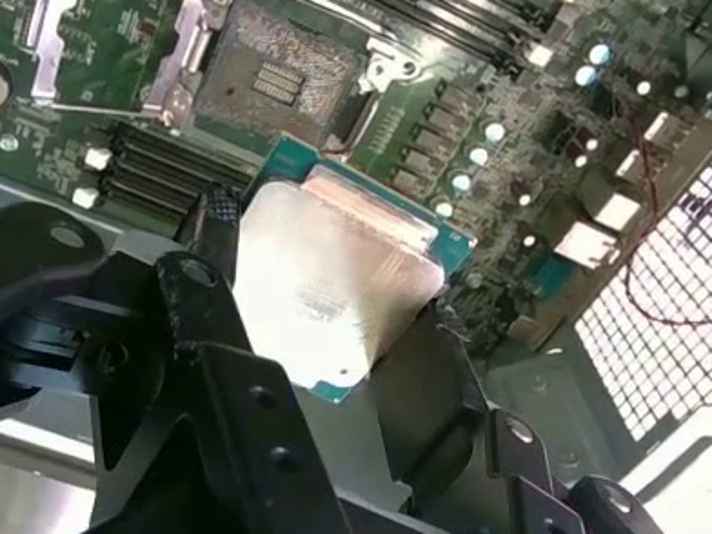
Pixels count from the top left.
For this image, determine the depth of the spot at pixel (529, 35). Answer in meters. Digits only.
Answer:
0.299
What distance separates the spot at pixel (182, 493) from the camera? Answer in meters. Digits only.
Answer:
0.073
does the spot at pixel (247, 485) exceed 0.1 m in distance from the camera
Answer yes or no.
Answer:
No
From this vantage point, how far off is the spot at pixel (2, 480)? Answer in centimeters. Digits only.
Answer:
36.9
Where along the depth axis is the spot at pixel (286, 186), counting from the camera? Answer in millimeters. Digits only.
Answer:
137
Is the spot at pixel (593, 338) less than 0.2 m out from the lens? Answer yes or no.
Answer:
No
